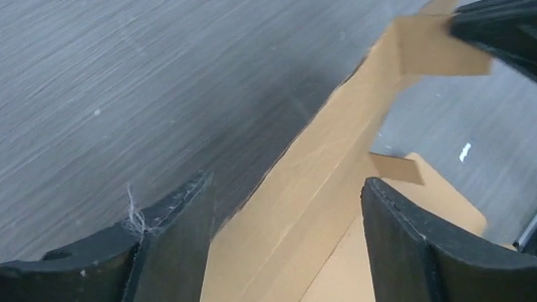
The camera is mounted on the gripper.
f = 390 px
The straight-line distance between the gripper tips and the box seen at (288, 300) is 34.5 centimeters.
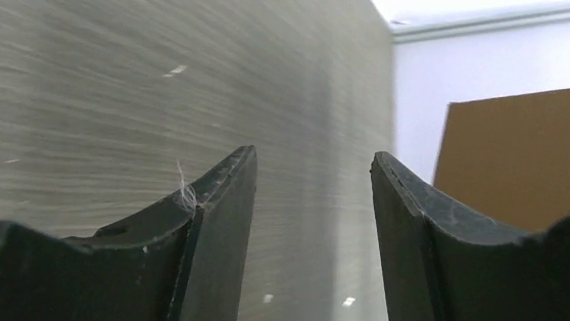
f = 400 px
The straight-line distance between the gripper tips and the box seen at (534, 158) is 28.3 centimeters.
